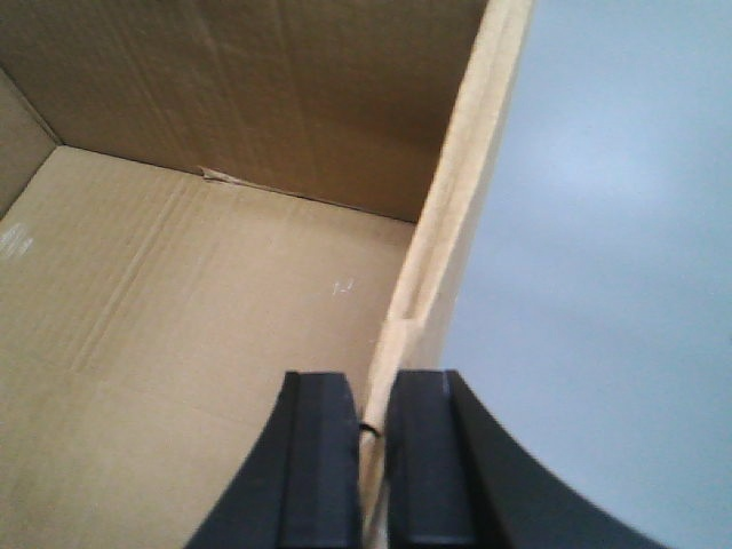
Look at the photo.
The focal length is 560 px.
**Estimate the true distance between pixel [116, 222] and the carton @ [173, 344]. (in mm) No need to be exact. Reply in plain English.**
It comes to 102 millimetres.

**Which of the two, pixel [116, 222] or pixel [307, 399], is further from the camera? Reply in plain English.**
Pixel [116, 222], by depth.

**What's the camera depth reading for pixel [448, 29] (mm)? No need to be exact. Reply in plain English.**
Its depth is about 221 millimetres.

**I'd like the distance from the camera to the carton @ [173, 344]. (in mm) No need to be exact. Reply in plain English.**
Around 326 millimetres.

